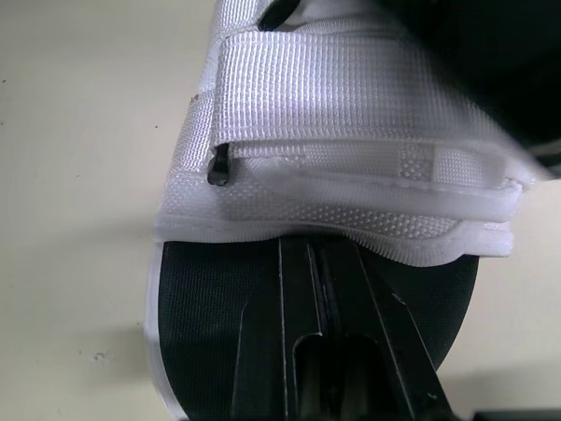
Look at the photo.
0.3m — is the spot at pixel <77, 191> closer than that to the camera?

Yes.

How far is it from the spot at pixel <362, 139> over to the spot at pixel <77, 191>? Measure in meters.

Somewhere around 0.098m.

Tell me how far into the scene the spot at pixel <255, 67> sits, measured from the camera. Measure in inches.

Its depth is about 2.8in.

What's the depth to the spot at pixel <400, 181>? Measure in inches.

Close to 3.1in.

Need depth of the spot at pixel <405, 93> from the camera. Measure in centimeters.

Maybe 7.3cm.

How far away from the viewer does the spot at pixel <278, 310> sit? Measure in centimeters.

It's roughly 6.5cm from the lens.

